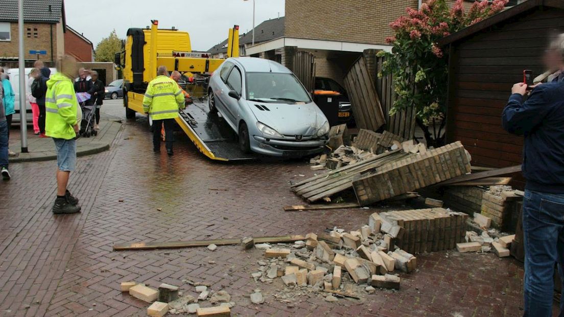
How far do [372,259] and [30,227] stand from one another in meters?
4.00

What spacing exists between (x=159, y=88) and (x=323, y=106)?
4.30m

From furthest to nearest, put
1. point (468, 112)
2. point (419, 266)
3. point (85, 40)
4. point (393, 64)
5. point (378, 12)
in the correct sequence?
point (85, 40) > point (378, 12) > point (393, 64) > point (468, 112) > point (419, 266)

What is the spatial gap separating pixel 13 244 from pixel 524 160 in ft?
16.3

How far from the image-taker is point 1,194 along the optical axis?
23.6ft

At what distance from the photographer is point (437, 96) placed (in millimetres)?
9117

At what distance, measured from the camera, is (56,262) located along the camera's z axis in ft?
15.5

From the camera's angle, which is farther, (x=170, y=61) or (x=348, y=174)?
(x=170, y=61)

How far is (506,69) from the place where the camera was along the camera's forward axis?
6.93 m

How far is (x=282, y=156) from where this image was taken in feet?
31.8

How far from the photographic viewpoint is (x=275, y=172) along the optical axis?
922 centimetres

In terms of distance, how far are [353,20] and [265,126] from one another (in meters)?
12.5

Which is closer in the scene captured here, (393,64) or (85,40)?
(393,64)

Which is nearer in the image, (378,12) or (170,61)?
(170,61)

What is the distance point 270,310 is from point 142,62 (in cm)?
1286

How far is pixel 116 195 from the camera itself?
736 centimetres

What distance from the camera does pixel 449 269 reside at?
4.73m

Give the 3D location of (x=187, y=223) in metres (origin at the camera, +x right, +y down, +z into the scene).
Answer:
(-1.17, 0.80, 5.96)

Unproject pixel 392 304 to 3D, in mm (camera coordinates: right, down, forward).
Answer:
(902, 1193, 3949)

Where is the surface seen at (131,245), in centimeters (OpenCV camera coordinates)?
(-160, 92, 512)

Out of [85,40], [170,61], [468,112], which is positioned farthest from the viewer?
[85,40]

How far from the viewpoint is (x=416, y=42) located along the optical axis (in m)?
8.76

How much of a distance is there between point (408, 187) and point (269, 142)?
372cm
